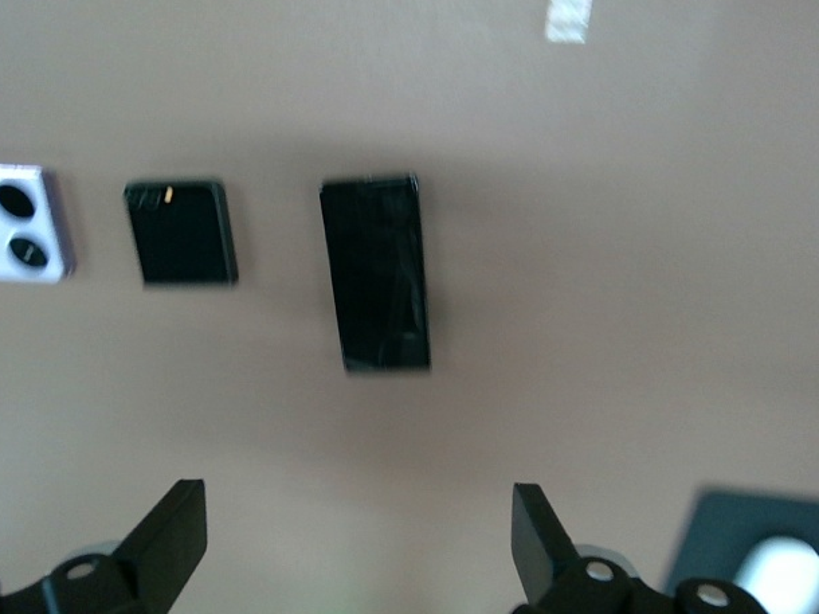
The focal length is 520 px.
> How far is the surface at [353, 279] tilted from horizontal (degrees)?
1°
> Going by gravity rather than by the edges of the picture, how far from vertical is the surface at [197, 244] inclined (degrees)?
89°
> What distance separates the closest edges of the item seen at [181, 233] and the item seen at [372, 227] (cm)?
7.2 cm
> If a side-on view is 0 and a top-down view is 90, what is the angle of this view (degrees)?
66°
